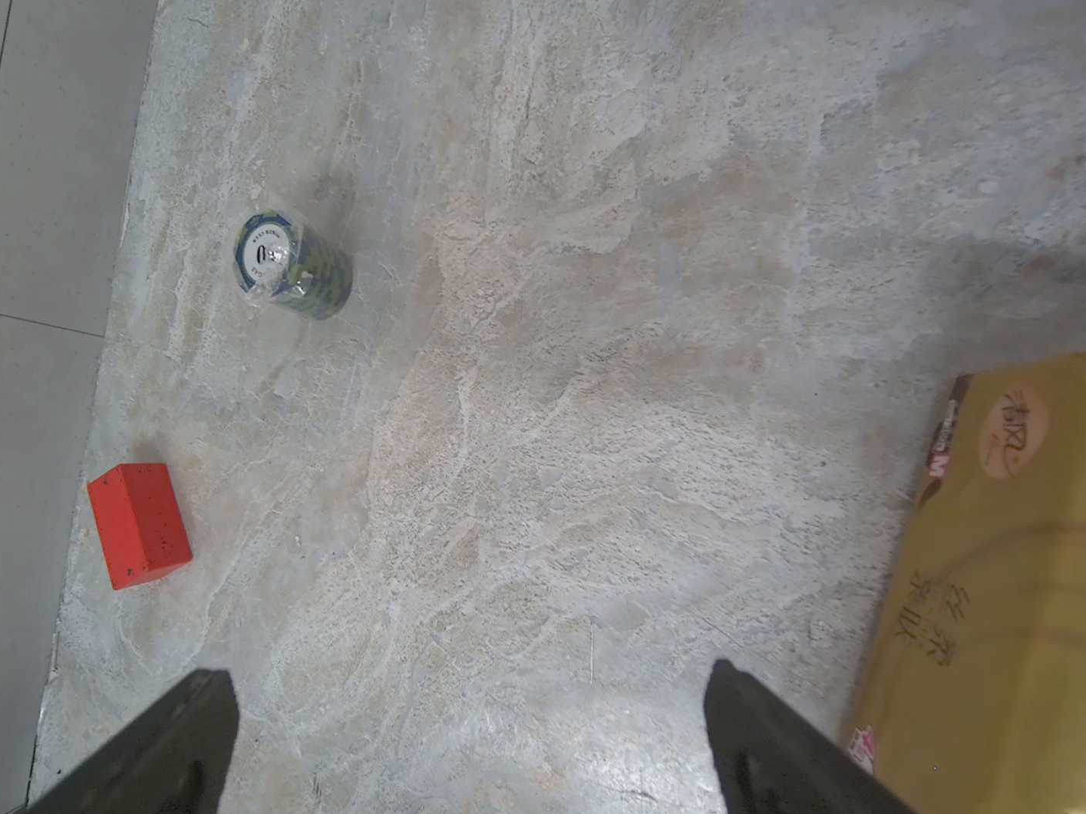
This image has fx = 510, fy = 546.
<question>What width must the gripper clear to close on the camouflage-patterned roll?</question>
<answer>~3.5 cm</answer>
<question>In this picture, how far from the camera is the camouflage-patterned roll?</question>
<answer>~23.2 cm</answer>
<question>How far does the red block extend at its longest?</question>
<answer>~6.0 cm</answer>
